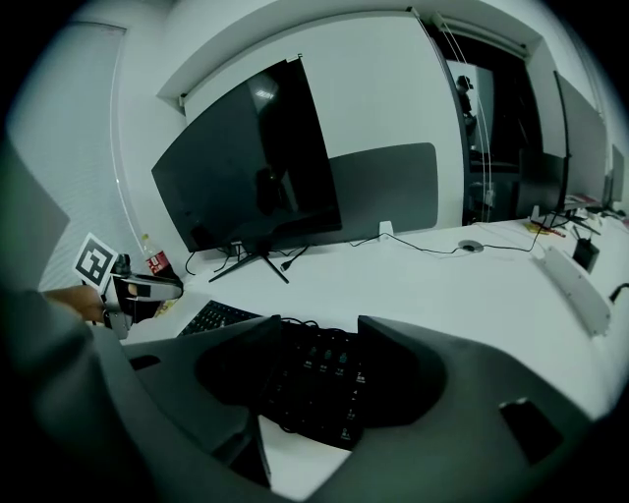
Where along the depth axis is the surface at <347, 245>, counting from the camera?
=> 17.9 inches
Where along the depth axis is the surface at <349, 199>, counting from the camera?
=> 15.5 inches
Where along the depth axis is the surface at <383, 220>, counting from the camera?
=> 15.7 inches
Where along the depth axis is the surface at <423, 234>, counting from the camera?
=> 15.3 inches
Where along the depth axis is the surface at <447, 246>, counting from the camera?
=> 12.1 inches
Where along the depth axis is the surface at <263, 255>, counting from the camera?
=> 18.9 inches
